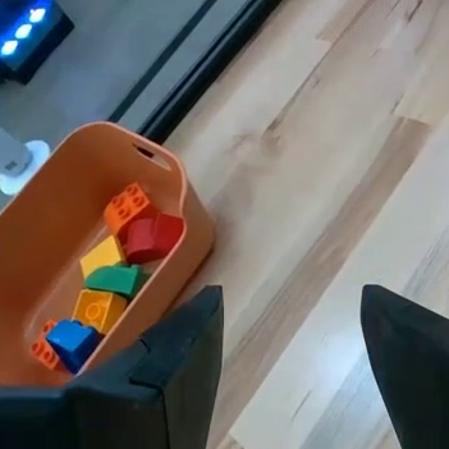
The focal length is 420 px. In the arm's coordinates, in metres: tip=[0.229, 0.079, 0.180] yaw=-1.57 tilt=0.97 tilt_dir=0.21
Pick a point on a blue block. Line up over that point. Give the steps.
Blue block: pixel (74, 339)
Going straight down, the gripper lands at: (359, 420)
Offset right in the picture ≈ -0.189 m
Offset up in the picture ≈ 0.057 m
Picture right, in the arm's axes = (cos(yaw), sin(yaw)) = (cos(-1.57), sin(-1.57)) = (0.001, -1.000)
Picture up, in the arm's axes = (-sin(yaw), cos(yaw)) = (1.000, 0.001)
Move = offset right × picture right + offset up × picture up = -0.189 × (0.001, -1.000) + 0.057 × (1.000, 0.001) = (0.057, 0.189) m
Target = tip + move = (0.229, 0.079) + (0.057, 0.189) = (0.286, 0.268) m
Distance to move = √(0.057² + 0.189²) = 0.197 m
Lined up to begin with (within 0.02 m)? 0.197 ≥ 0.02, so no
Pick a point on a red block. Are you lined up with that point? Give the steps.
Red block: pixel (154, 232)
Going straight down, the gripper lands at: (359, 420)
Offset right in the picture ≈ -0.140 m
Offset up in the picture ≈ 0.143 m
Picture right, in the arm's axes = (cos(yaw), sin(yaw)) = (cos(-1.57), sin(-1.57)) = (0.001, -1.000)
Picture up, in the arm's axes = (-sin(yaw), cos(yaw)) = (1.000, 0.001)
Move = offset right × picture right + offset up × picture up = -0.140 × (0.001, -1.000) + 0.143 × (1.000, 0.001) = (0.143, 0.140) m
Target = tip + move = (0.229, 0.079) + (0.143, 0.140) = (0.372, 0.219) m
Distance to move = √(0.143² + 0.140²) = 0.200 m
Lined up (within 0.02 m)? 0.200 ≥ 0.02, so no
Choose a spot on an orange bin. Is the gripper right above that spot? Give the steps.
Orange bin: pixel (12, 285)
Going straight down, the gripper lands at: (359, 420)
Offset right in the picture ≈ -0.273 m
Offset up in the picture ≈ 0.114 m
Picture right, in the arm's axes = (cos(yaw), sin(yaw)) = (cos(-1.57), sin(-1.57)) = (0.001, -1.000)
Picture up, in the arm's axes = (-sin(yaw), cos(yaw)) = (1.000, 0.001)
Move = offset right × picture right + offset up × picture up = -0.273 × (0.001, -1.000) + 0.114 × (1.000, 0.001) = (0.114, 0.273) m
Target = tip + move = (0.229, 0.079) + (0.114, 0.273) = (0.343, 0.352) m
Distance to move = √(0.114² + 0.273²) = 0.296 m
Lined up (within 0.02 m)? 0.296 ≥ 0.02, so no
